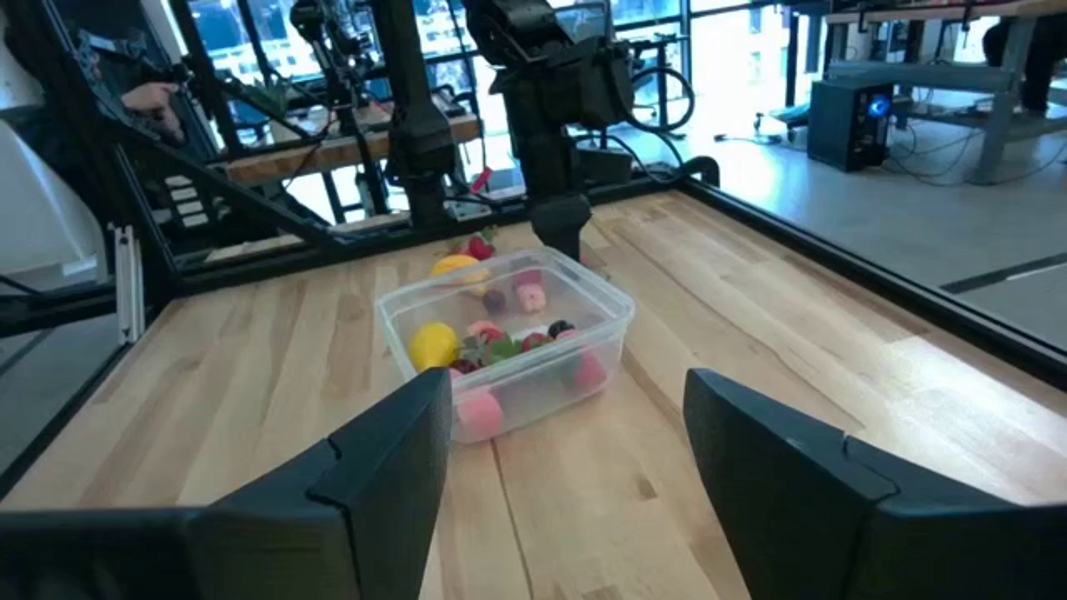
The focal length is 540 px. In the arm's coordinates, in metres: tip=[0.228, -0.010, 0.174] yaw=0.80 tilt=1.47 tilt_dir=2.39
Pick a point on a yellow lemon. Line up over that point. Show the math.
Yellow lemon: pixel (435, 342)
Where the gripper would land: below the image
Error right in the image ≈ -0.110 m
Error up in the image ≈ 0.283 m
Image right, in the arm's axes = (cos(yaw), sin(yaw)) = (cos(0.80), sin(0.80)) = (0.697, 0.717)
Image up, in the arm's axes = (-sin(yaw), cos(yaw)) = (-0.717, 0.697)
Move = error right · image right + error up · image up = -0.110 · (0.697, 0.717) + 0.283 · (-0.717, 0.697) = (-0.280, 0.118) m
Goal = tip + move = (0.228, -0.010) + (-0.280, 0.118) = (-0.052, 0.108) m
Length of the move = √((-0.280)² + 0.118²) = 0.304 m
Already lined up (within 0.02 m)? 0.304 ≥ 0.02, so no
